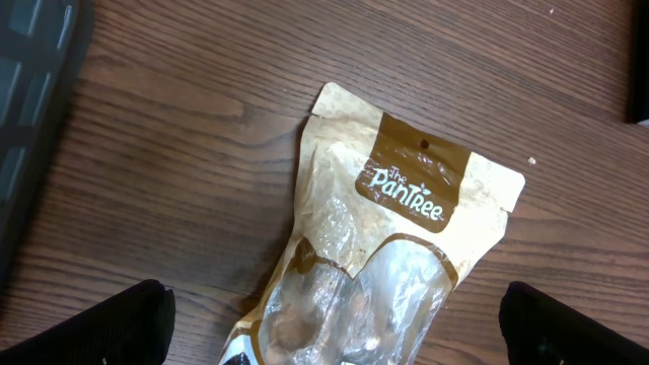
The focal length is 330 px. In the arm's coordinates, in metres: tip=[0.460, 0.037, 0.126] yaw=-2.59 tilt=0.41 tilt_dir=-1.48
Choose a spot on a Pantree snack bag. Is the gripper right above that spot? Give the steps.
Pantree snack bag: pixel (404, 199)
Where the gripper would land: (287, 216)
Gap right in the picture: about 0.073 m
Gap up in the picture: about 0.014 m
Picture right, in the arm's axes = (cos(yaw), sin(yaw)) = (cos(-2.59), sin(-2.59)) = (-0.852, -0.524)
Picture up, in the arm's axes = (-sin(yaw), cos(yaw)) = (0.524, -0.852)
Move = gap right * picture right + gap up * picture up = 0.073 * (-0.852, -0.524) + 0.014 * (0.524, -0.852) = (-0.055, -0.050) m
New position = tip + move = (0.460, 0.037) + (-0.055, -0.050) = (0.405, -0.013) m
Distance to move = sqrt((-0.055)^2 + (-0.050)^2) = 0.074 m
Lined up (within 0.02 m)? 0.074 >= 0.02, so no
